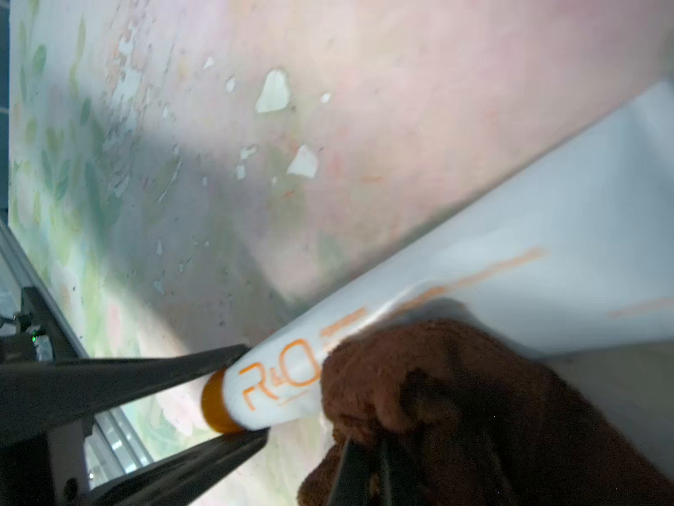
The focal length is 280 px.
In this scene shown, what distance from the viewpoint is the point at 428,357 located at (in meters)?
0.072

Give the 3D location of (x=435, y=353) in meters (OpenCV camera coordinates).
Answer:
(0.026, 0.025, 0.072)

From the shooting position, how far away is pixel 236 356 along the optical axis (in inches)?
5.09

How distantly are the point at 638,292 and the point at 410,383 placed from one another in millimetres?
55

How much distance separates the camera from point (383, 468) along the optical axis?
0.068m

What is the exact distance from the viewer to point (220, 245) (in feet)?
0.532

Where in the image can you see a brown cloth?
(461,395)

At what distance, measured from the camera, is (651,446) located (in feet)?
0.202

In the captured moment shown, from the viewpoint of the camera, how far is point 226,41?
15.3cm

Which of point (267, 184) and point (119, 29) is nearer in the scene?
point (267, 184)

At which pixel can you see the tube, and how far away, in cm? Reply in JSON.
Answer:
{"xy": [571, 219], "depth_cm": 6.1}

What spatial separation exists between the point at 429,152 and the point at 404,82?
0.084 ft

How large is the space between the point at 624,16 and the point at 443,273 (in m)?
0.073

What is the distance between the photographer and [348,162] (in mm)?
112

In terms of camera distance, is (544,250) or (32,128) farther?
(32,128)

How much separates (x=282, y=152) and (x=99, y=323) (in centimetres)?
25.1

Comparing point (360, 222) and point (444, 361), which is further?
point (360, 222)

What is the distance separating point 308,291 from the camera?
12.6 centimetres

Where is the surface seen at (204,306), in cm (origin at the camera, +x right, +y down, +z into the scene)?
(-7.6, 2.9, 17.4)
